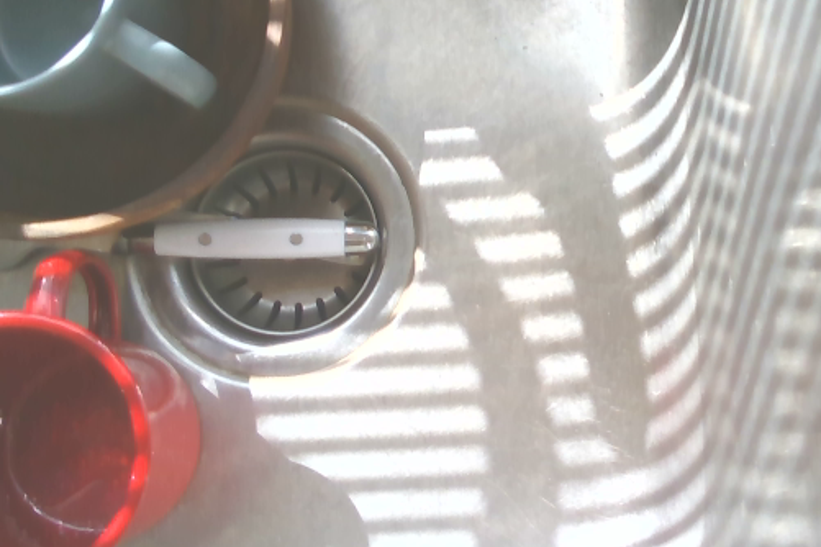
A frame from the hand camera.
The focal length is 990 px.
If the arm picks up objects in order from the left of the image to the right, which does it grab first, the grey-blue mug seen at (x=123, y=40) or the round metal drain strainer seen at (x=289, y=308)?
the grey-blue mug

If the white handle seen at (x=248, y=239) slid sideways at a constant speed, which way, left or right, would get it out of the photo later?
right

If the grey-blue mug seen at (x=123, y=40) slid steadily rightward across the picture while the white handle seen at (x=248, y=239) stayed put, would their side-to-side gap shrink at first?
yes

